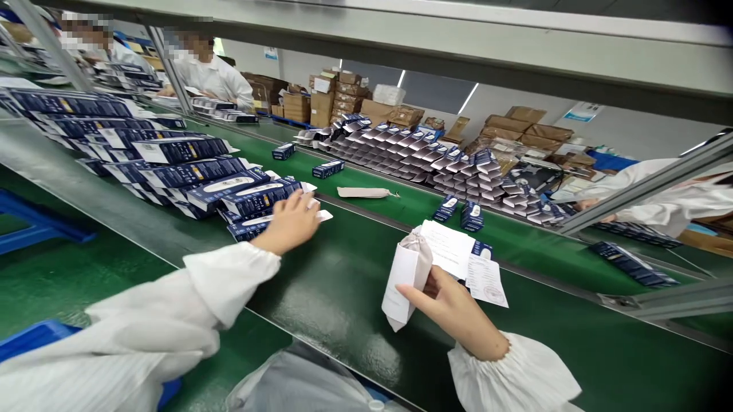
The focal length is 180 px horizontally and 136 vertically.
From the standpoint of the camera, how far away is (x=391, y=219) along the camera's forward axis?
0.529 meters

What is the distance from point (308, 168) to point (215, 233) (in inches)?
18.94

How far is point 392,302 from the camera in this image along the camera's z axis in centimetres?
26.1

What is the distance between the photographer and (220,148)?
0.465 m

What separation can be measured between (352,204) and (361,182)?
20.1 centimetres

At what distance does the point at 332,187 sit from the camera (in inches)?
25.57

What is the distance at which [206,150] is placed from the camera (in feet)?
1.378

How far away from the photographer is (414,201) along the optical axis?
0.672 meters

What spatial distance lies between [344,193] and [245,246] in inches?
15.34

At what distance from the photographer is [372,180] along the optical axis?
2.498ft

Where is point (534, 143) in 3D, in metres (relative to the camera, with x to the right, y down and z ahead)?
(2.768, -1.365, 2.897)

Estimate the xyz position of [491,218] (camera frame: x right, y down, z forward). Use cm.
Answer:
(50.8, 5.8, 71.1)

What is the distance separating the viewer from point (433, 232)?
0.386m

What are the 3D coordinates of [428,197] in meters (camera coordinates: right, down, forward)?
(0.260, -0.050, 0.707)

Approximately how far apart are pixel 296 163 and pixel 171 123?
0.690 meters

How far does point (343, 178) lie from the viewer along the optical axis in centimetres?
74.9
